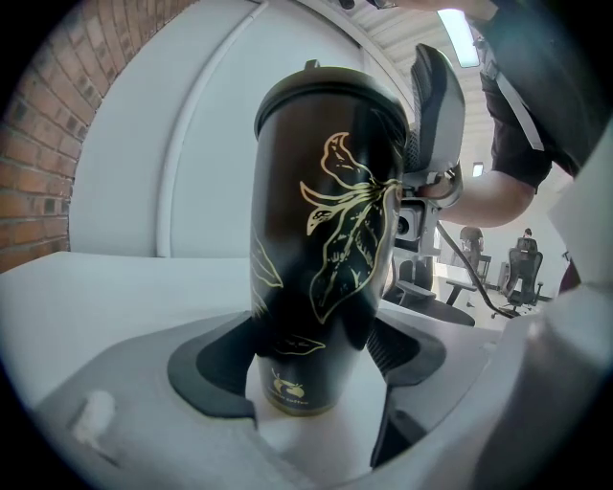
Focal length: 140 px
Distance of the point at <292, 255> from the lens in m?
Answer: 0.064
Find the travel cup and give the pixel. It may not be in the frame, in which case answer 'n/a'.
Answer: <321, 221>
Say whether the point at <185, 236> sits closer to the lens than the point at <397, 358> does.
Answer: No.
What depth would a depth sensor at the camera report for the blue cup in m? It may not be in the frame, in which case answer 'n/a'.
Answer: n/a
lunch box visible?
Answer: No.
